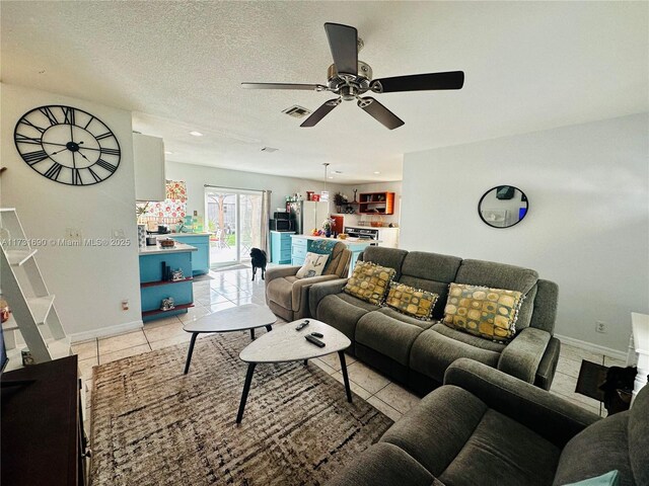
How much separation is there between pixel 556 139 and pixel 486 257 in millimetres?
1589

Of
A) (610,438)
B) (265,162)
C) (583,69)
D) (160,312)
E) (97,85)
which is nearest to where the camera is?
(610,438)

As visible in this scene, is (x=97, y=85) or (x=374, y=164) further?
(x=374, y=164)

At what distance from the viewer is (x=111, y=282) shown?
283cm

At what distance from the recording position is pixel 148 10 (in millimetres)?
1377

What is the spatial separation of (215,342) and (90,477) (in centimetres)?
139

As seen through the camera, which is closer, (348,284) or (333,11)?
(333,11)

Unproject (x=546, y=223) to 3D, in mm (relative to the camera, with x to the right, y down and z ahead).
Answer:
(2679, -239, 3057)

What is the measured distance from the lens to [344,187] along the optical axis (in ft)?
30.0

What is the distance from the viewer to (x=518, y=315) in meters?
1.97

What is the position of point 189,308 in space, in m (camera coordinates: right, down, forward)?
(-1.98, 0.96, 3.69)

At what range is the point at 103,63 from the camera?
1874mm

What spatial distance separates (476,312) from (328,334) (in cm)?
121

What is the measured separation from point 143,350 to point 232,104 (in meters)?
2.63

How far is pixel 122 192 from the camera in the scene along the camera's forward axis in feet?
9.21

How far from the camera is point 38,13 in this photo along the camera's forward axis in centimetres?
142

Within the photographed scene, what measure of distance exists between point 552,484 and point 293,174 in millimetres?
6892

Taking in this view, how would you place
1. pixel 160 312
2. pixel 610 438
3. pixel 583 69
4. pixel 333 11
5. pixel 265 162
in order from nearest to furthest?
pixel 610 438 < pixel 333 11 < pixel 583 69 < pixel 160 312 < pixel 265 162

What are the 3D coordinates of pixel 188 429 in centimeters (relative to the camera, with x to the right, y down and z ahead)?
(-88, 121, 164)

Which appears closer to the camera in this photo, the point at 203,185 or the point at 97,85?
the point at 97,85

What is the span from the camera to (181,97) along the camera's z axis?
7.93 feet

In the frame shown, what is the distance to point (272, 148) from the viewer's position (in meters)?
4.23

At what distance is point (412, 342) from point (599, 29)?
225 centimetres
